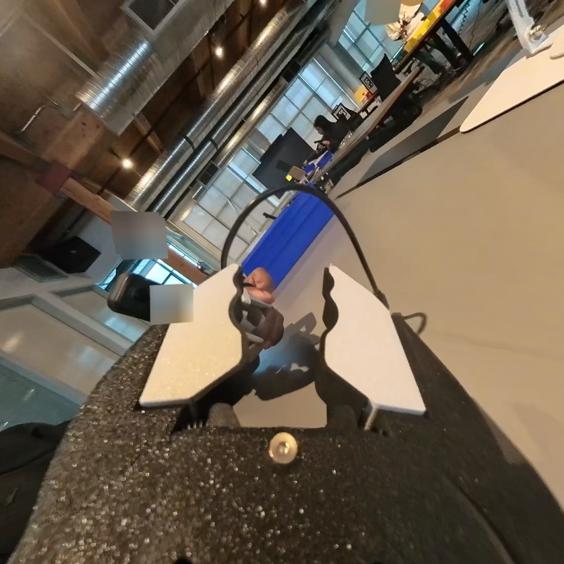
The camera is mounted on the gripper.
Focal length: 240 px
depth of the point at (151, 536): 3.8 cm
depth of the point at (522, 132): 21.7 cm
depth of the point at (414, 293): 19.8 cm
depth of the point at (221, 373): 6.8 cm
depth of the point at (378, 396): 6.2 cm
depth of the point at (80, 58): 234.0 cm
